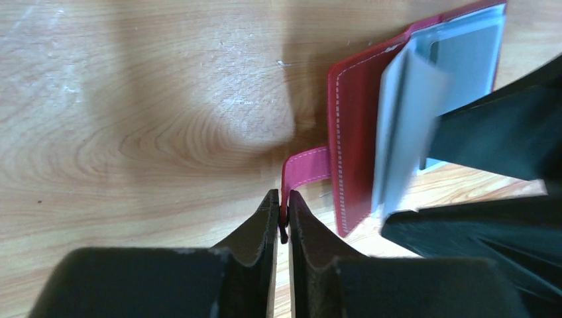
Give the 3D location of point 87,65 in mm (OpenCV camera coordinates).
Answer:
(-71, -35, 101)

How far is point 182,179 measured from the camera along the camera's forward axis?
5.33 inches

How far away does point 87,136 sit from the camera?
0.110 metres

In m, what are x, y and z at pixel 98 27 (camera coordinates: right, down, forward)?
(-0.065, -0.047, 0.099)

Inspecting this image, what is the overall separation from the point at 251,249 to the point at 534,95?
5.76 inches

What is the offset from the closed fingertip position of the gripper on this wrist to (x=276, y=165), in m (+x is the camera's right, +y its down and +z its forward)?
(-0.004, -0.015, 0.008)

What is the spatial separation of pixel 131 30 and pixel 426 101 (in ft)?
0.407

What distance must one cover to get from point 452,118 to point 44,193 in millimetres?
192

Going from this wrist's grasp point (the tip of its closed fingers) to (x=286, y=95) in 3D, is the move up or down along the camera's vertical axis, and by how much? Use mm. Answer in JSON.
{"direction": "up", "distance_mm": 51}

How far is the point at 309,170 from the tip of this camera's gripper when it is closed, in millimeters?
19

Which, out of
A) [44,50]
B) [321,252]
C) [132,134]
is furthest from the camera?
[132,134]

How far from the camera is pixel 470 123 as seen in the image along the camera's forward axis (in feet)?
0.495

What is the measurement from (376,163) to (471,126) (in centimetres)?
5.6

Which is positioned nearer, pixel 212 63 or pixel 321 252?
pixel 321 252

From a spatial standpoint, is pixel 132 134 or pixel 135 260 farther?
pixel 132 134

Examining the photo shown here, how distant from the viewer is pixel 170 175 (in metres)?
0.132

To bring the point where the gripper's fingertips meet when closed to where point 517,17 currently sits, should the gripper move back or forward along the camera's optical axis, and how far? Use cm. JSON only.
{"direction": "forward", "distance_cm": 5.3}

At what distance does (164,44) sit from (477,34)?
0.589 feet

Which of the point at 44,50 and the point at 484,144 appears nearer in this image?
the point at 44,50

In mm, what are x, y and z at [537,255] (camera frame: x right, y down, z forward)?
(90, 34, 102)

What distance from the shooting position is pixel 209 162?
0.454 feet

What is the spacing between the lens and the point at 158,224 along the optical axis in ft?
0.456

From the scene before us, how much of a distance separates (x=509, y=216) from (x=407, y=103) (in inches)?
2.43

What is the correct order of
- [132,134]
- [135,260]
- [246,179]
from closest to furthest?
[135,260] < [132,134] < [246,179]

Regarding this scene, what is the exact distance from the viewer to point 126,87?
0.109 metres

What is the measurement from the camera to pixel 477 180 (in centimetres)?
27.4

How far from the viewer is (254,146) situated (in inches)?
5.75
